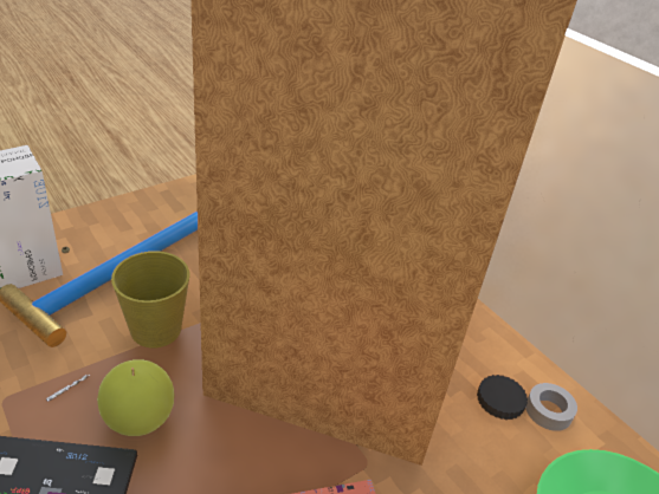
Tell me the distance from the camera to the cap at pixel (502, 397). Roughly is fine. About 773 millimetres.
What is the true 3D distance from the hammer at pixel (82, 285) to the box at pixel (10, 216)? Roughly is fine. Roughly 123 millimetres in a straight line.
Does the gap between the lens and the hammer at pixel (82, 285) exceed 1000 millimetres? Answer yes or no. no
